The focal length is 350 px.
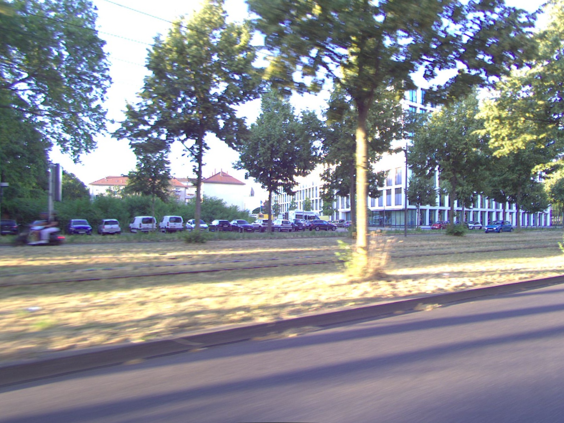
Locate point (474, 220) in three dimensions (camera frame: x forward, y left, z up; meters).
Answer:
(61.79, -33.99, -1.61)

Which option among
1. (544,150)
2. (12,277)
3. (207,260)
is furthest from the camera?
(544,150)

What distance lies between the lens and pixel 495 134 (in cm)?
1290

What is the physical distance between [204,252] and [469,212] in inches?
2731

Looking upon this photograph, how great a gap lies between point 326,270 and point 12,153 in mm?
59548

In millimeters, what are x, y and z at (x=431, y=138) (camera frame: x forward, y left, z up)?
(26354, -11319, 5316)

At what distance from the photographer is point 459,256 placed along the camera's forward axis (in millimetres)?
11482

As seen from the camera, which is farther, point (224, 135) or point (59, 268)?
point (224, 135)

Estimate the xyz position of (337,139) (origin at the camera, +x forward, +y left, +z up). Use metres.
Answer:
(20.46, -3.26, 4.09)

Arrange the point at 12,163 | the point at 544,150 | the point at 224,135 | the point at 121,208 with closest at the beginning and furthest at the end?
1. the point at 224,135
2. the point at 544,150
3. the point at 121,208
4. the point at 12,163

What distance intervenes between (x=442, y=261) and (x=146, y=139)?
40.5 feet

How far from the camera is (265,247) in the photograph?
46.7 feet

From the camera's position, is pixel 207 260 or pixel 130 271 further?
pixel 207 260

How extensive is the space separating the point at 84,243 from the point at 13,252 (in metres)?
2.60

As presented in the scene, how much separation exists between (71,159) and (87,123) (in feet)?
13.8

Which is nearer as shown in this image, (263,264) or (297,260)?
(263,264)

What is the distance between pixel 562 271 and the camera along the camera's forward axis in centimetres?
873

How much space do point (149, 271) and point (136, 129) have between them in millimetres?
8705

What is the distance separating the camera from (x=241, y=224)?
3928cm

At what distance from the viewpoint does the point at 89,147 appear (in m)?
31.5

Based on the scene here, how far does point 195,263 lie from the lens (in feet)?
31.3

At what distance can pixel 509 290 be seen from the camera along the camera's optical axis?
6.91 m

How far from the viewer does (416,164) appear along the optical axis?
93.3 feet
